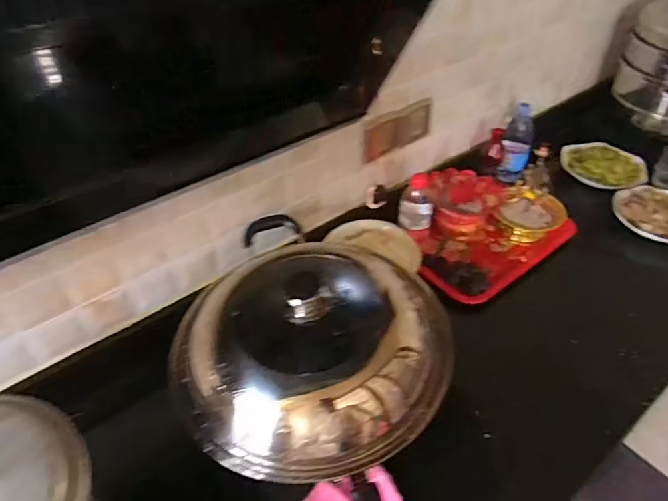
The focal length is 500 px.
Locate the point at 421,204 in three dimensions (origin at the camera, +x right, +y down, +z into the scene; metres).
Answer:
(0.179, -0.096, 1.017)

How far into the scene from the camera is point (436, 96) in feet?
3.307

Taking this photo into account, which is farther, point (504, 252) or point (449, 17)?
point (504, 252)

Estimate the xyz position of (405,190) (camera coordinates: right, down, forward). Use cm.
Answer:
(14.8, -12.5, 101.5)

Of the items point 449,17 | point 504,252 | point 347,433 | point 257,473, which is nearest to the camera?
point 257,473

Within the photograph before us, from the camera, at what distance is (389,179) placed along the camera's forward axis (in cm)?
103.1

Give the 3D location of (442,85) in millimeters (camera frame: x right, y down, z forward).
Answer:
(221, -336, 997)

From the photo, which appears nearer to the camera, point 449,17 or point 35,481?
point 35,481

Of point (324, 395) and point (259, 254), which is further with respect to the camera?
point (259, 254)

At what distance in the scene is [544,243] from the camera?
107.8cm

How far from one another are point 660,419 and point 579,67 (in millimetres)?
1195

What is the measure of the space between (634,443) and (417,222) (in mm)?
1267

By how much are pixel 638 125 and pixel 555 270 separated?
51.5 centimetres

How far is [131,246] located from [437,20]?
2.160 feet

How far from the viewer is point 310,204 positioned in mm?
925

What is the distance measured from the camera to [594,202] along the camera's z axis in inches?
50.35

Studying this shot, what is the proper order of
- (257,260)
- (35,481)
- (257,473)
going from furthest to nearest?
(257,260) > (257,473) > (35,481)

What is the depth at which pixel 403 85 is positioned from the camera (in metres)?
0.912

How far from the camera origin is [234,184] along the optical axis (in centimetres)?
80.9

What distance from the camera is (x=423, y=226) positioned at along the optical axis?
102.5 centimetres

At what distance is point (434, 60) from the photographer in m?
0.938

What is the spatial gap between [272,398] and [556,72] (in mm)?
1133

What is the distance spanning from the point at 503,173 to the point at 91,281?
3.327ft
